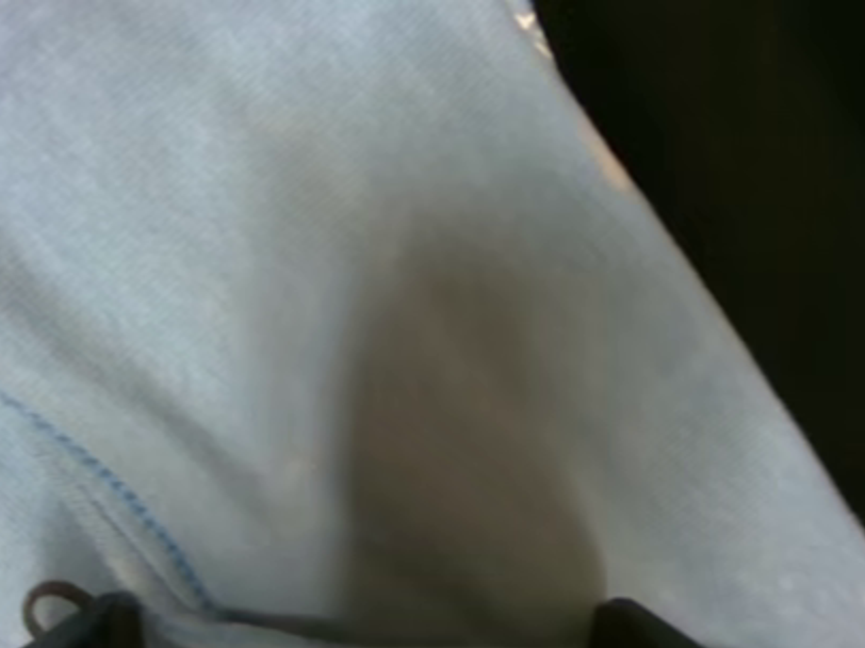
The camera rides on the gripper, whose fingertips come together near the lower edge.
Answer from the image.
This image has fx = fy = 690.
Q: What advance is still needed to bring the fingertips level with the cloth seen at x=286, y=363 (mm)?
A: Looks like 10 mm.
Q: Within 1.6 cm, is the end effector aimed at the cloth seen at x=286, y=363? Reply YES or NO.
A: NO
